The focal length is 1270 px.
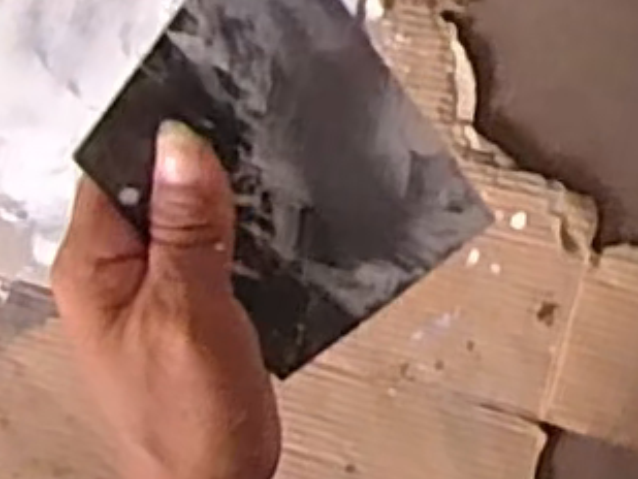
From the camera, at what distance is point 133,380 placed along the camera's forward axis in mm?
374

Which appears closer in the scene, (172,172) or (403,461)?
(172,172)

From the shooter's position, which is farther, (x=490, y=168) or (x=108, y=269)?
(x=490, y=168)

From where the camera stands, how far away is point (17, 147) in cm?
56.2

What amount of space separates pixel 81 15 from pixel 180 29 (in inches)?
7.22

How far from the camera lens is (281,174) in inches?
16.43

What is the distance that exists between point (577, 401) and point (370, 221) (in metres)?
0.15

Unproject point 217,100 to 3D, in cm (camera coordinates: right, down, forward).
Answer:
(-3.2, -4.4, 39.6)

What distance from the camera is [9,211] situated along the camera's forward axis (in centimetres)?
56.3

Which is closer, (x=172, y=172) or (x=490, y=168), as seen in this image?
(x=172, y=172)

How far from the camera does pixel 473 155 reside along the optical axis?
532mm

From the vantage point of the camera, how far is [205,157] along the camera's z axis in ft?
1.26

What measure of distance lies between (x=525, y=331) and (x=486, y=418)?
0.04 metres

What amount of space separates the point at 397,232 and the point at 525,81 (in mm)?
122

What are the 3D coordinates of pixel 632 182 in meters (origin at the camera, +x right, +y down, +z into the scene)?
(0.129, -0.024, 0.526)

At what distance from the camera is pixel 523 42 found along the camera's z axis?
53.0 cm

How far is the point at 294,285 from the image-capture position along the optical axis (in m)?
0.43

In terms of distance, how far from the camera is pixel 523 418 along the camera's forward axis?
541mm

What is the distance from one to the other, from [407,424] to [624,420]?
0.292ft

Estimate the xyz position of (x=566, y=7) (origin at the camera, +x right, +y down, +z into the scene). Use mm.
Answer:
(103, -97, 526)

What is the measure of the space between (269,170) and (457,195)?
0.08 m
